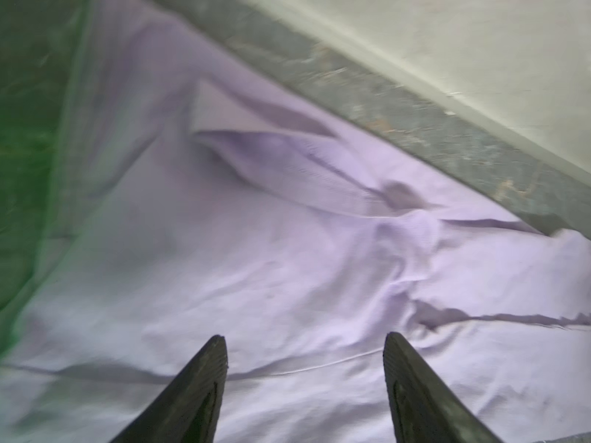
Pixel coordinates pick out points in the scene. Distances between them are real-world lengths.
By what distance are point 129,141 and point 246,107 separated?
0.228ft

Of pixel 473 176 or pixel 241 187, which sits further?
pixel 473 176

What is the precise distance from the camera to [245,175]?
6.24 inches

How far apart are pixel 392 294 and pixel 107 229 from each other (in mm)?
188

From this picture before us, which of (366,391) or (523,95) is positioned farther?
(523,95)

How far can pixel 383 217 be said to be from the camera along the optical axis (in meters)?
0.192

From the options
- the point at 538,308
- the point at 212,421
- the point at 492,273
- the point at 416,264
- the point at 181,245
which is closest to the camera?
the point at 212,421

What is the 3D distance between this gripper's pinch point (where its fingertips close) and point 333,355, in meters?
0.086

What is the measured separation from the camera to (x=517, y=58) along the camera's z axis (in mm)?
220

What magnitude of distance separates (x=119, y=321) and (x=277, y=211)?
10.0cm

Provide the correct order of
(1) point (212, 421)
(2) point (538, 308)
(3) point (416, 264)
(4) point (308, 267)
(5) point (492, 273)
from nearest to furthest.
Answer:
(1) point (212, 421)
(4) point (308, 267)
(3) point (416, 264)
(5) point (492, 273)
(2) point (538, 308)

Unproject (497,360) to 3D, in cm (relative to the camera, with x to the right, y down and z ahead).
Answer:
(19.4, 12.4, 23.3)

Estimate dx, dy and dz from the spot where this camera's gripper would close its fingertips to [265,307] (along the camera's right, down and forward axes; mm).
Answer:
(-22, 2, 61)

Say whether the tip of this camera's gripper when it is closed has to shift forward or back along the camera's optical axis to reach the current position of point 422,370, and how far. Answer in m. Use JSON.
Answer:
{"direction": "back", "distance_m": 0.023}

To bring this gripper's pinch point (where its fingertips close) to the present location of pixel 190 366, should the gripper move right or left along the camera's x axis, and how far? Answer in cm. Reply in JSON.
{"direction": "left", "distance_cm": 3.5}

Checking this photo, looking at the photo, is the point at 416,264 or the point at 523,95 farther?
the point at 523,95

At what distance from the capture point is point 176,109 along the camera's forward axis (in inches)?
5.78

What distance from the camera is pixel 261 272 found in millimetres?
157

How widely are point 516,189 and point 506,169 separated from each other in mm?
24

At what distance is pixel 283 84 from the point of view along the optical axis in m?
0.173

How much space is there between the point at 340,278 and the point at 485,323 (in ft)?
0.546

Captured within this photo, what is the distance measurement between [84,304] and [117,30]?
138mm

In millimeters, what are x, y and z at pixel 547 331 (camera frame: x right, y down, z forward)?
(280, 114, 267)

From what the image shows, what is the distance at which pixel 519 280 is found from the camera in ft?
0.832

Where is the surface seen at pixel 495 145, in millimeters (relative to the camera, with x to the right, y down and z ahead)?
(221, -79, 261)

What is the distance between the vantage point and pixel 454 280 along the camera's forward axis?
0.217 metres

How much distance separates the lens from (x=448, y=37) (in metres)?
0.211
